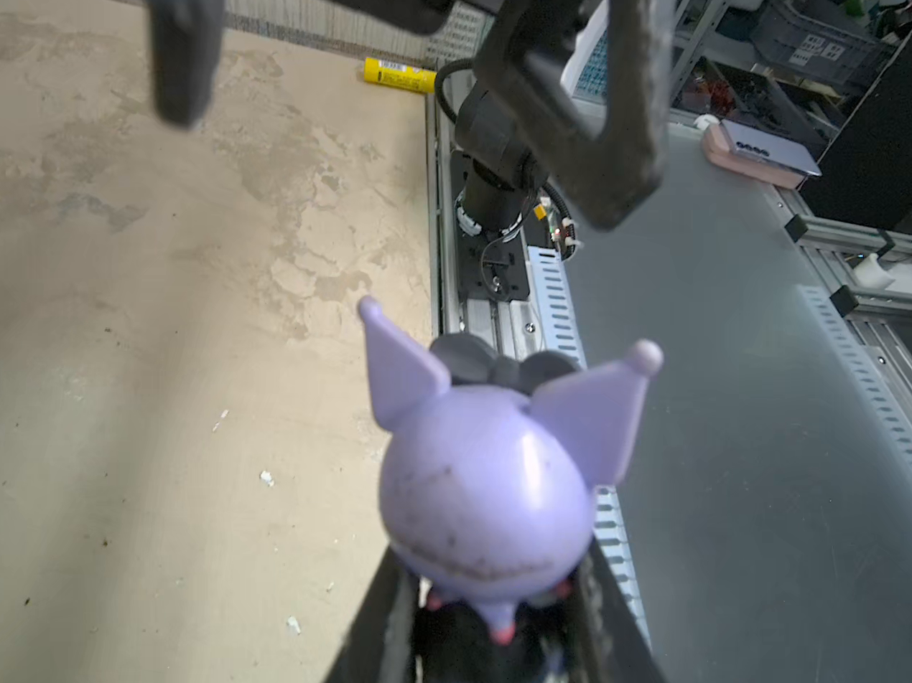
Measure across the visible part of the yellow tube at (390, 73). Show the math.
Actual span: about 8.6 cm
Edge pixels: (364, 68), (434, 83)
Apparent span = sqrt((434 - 364)^2 + (83 - 68)^2) = 72 px
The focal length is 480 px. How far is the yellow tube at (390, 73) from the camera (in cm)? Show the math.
Depth = focal length * actual span / apparent span = 480 * 8.6 / 72 = 57.3 cm
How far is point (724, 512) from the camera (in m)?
0.392
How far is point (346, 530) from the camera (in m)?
0.305
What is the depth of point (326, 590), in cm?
28.4
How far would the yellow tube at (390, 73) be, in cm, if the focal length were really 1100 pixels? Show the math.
Depth = focal length * actual span / apparent span = 1100 * 8.6 / 72 = 131.4 cm
